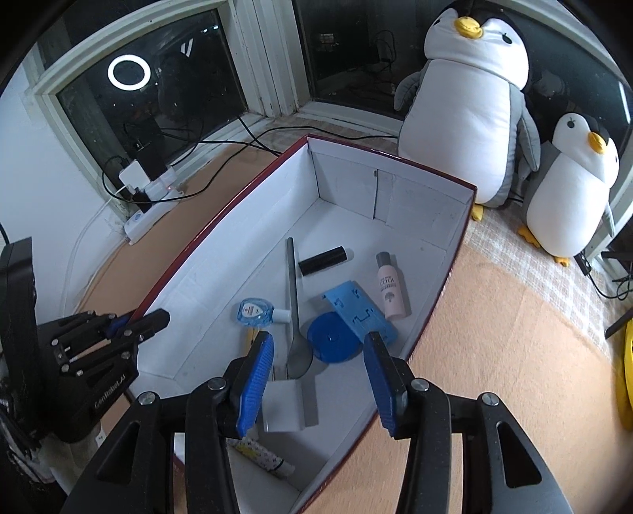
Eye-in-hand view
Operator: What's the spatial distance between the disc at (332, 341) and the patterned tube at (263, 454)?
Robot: around 12.4 centimetres
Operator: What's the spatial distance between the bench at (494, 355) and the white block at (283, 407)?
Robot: around 21.8 centimetres
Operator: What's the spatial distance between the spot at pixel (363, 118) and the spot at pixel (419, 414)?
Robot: around 51.5 centimetres
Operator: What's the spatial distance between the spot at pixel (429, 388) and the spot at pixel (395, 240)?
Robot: around 23.1 centimetres
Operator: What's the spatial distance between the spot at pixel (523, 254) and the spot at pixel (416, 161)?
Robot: around 19.9 centimetres
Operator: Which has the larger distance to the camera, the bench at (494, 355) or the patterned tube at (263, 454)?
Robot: the bench
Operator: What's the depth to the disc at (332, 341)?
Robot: around 22.0 centimetres
